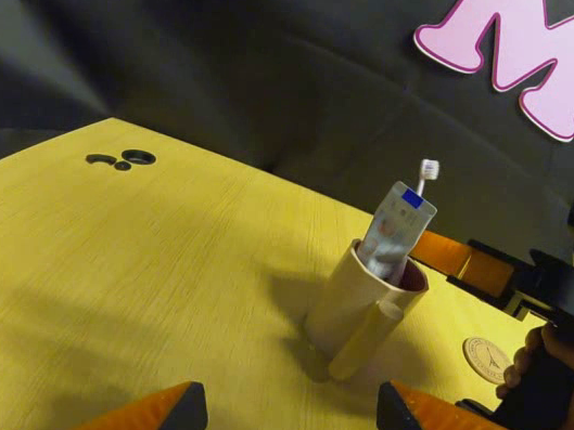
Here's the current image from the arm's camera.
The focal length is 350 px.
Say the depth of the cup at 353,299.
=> about 235 mm
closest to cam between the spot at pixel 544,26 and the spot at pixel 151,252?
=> the spot at pixel 151,252
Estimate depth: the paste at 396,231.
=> about 247 mm
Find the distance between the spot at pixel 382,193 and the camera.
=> about 576 mm
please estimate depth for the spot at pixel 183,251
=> about 308 mm
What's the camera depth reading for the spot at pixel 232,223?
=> about 389 mm
